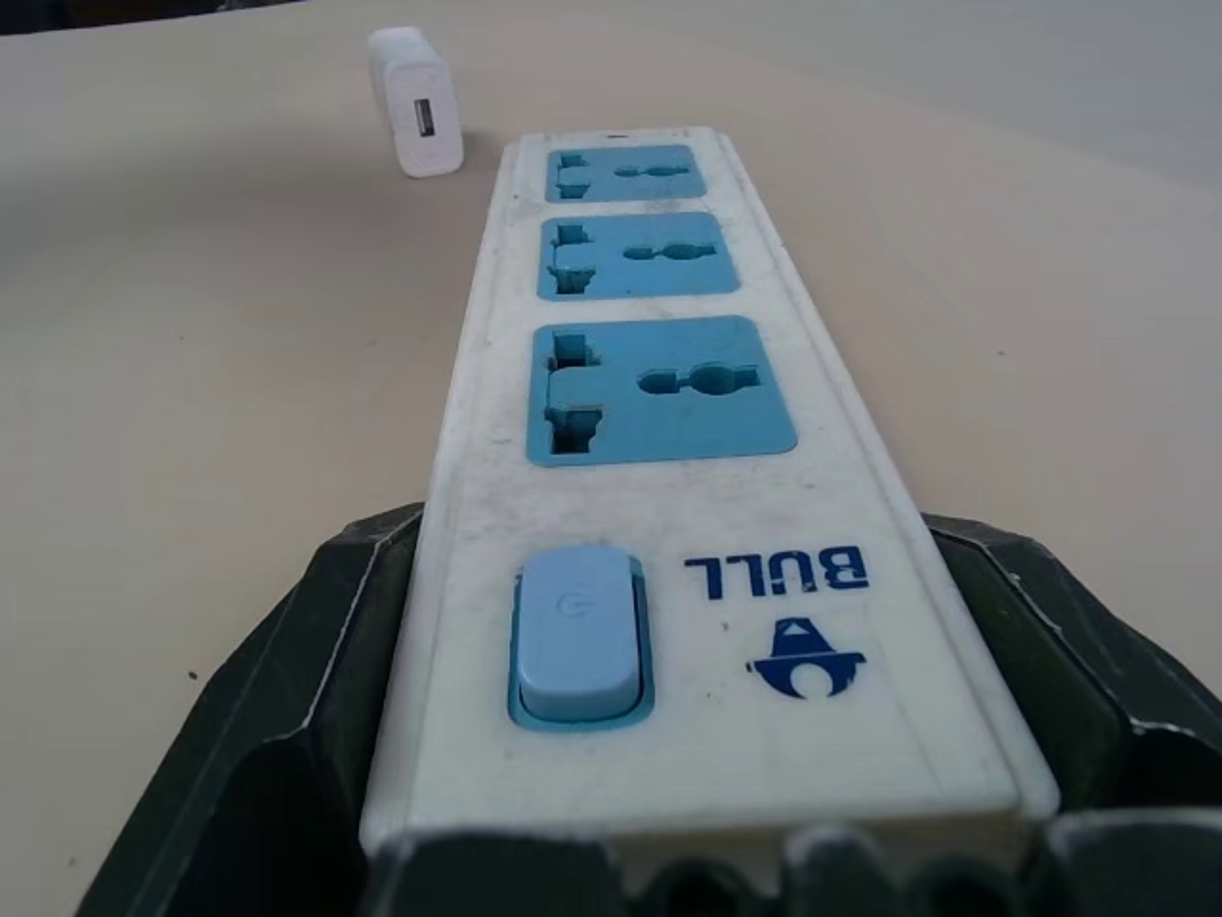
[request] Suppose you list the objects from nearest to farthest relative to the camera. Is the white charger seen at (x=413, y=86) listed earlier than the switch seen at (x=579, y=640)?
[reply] no
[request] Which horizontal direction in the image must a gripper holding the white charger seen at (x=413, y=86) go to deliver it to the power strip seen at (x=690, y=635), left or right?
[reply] right
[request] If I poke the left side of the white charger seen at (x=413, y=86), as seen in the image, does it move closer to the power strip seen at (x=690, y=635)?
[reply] yes
